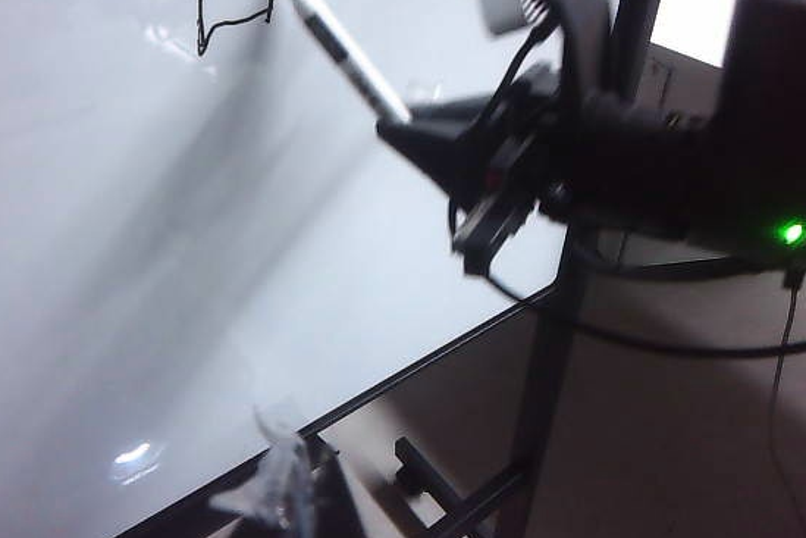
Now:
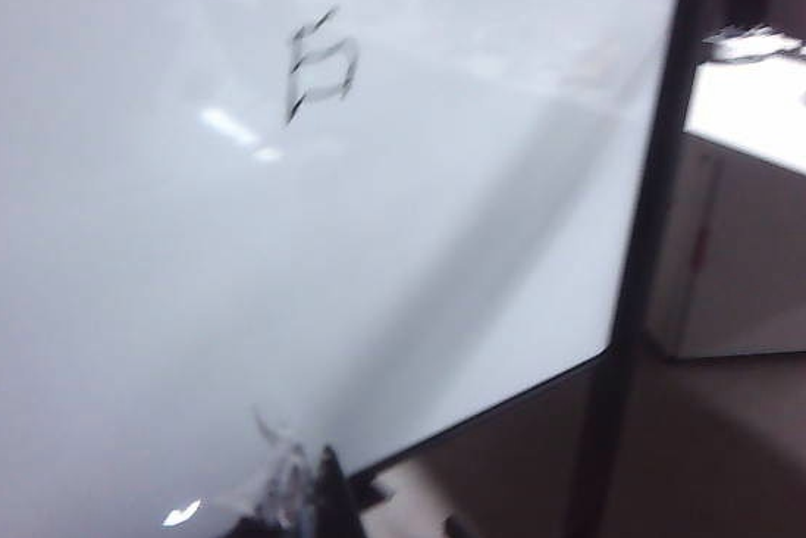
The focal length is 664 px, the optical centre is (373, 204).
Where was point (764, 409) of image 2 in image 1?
[701, 314]
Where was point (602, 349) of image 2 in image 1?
[553, 279]
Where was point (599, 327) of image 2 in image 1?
[551, 257]
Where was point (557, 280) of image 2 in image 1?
hidden
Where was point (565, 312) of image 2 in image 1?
[519, 244]
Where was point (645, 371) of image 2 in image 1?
[589, 282]
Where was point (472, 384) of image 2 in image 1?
[422, 324]
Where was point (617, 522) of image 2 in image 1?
[562, 428]
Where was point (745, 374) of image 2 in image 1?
[684, 281]
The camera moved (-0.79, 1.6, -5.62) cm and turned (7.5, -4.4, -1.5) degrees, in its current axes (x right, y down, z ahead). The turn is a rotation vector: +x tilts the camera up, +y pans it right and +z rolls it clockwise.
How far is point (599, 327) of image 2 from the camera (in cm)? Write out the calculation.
Match in image 1: (551, 257)
Lens distortion: small
With the camera's turn undone = (551, 257) rotated by (-7.5, 4.4, 1.5) degrees = (608, 354)
Disparity in y = 354 - 327 = 27 px
Pixels from centre = 354 - 204 = 150 px
Depth = (focal length × move down - pixels from centre × move ahead) / disparity = (664 × 1.6 - 150 × (-5.62)) / 27 = (1062.4 - (-843)) / 27 = 1905.4 / 27 = 70.6 cm
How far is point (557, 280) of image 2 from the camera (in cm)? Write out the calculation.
Match in image 1: hidden, so can't triangulate
Depth ≈ 63.8 cm
